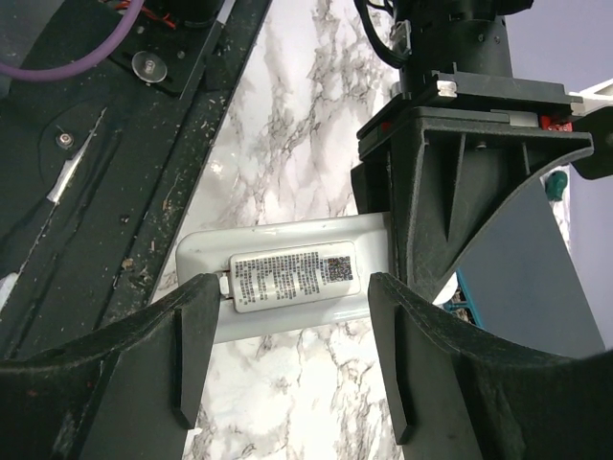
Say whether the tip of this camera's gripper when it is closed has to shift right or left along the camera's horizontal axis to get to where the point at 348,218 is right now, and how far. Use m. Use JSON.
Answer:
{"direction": "right", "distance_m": 0.024}

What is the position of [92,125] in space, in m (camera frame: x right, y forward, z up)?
(-0.180, 0.309, 0.089)

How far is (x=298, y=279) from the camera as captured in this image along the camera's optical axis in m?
0.16

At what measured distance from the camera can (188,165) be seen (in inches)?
13.90

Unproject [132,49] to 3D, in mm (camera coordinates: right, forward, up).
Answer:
(-159, 335, 164)

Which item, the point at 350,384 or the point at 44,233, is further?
the point at 350,384

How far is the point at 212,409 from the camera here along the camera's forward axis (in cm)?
31.9

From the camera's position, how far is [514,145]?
6.89 inches

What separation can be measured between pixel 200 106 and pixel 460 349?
0.36 metres

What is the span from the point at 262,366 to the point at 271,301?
0.22 meters

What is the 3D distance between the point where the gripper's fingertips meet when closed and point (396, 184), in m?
0.06

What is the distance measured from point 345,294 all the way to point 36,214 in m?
0.25

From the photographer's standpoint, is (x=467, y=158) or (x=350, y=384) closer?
(x=467, y=158)

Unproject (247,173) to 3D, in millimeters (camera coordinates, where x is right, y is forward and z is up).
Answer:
(-62, 380, 59)

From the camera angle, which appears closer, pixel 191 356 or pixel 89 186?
pixel 191 356

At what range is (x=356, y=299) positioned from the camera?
169 millimetres

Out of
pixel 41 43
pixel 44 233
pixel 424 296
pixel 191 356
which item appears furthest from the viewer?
pixel 41 43

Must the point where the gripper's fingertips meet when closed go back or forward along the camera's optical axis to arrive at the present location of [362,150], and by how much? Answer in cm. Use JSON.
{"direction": "forward", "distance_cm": 5.5}

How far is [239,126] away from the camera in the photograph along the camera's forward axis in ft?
1.26

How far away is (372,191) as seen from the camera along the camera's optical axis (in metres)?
0.20

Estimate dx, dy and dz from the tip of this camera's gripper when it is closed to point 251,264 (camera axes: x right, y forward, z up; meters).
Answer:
(-0.018, 0.006, 0.006)

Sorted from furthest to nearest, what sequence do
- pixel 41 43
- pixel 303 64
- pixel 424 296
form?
pixel 303 64 > pixel 41 43 > pixel 424 296

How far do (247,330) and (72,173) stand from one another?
227 millimetres

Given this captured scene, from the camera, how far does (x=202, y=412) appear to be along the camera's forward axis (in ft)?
1.03

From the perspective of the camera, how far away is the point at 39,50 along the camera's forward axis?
0.30 meters

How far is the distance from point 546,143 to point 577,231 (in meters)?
0.72

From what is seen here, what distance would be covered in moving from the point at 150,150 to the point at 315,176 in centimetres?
17.5
